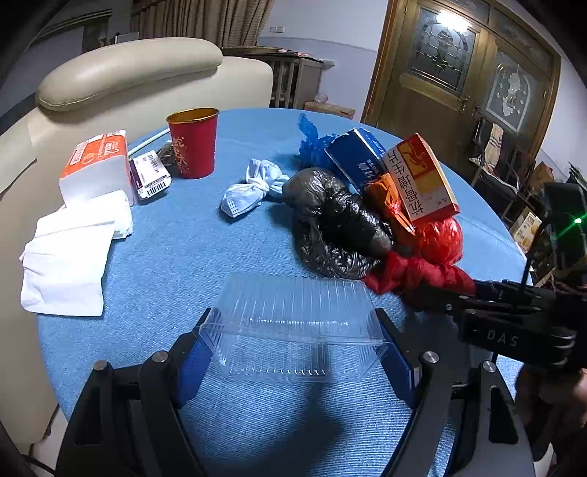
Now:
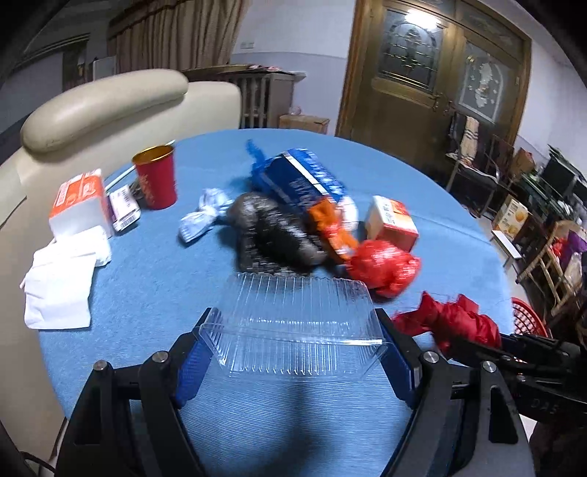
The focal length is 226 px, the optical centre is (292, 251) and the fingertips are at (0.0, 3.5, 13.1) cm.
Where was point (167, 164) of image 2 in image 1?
[209, 128]
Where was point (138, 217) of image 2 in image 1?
[168, 185]
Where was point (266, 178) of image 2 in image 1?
[330, 156]
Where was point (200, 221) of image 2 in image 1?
[251, 194]
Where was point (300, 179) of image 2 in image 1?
[370, 161]
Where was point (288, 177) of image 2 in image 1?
[357, 157]
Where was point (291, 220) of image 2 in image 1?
[362, 204]
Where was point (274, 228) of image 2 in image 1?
[344, 210]
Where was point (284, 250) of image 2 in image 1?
[354, 236]
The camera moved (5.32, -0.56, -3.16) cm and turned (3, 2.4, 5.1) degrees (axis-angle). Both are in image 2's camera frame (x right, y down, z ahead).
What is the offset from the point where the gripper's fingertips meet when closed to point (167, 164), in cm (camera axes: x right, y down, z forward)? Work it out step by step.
In image 1: (209, 128)
Lens distortion: too large to triangulate
Estimated depth ≈ 26.3 cm
Right of the camera ≈ -17.4 cm
Down from the camera ≈ -12.1 cm
From the fingertips = (right, down, depth) − fingertips = (-17.4, -12.1, 26.3) − (0.0, 3.5, 13.1) = (-17.4, -15.6, 13.2) cm
Would the fingertips close on that exact spot? no
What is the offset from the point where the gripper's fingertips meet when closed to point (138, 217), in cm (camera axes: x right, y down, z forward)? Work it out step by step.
In image 1: (168, 185)
Lens distortion: too large to triangulate
Estimated depth ≈ 25.9 cm
Right of the camera ≈ -21.5 cm
Down from the camera ≈ -4.8 cm
From the fingertips = (right, down, depth) − fingertips = (-21.5, -4.8, 25.9) − (0.0, 3.5, 13.1) = (-21.5, -8.3, 12.8) cm
Would the fingertips close on that exact spot? no
